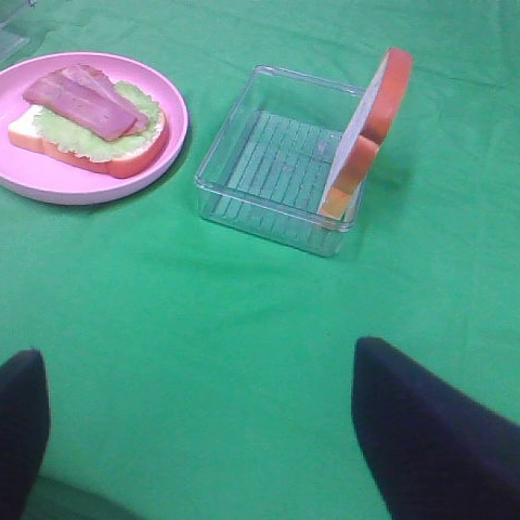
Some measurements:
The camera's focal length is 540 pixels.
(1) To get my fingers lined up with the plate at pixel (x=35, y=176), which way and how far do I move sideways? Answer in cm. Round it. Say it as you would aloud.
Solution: Thirteen centimetres to the left
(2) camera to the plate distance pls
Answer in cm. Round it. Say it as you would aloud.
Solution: Forty-nine centimetres
